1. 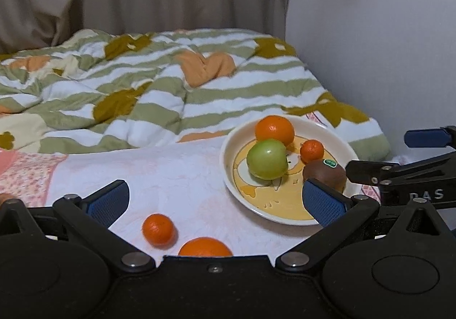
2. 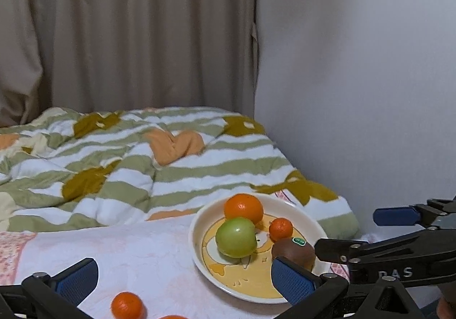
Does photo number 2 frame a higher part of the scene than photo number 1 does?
Yes
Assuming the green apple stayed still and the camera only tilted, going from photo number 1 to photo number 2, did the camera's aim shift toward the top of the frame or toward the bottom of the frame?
Toward the top of the frame
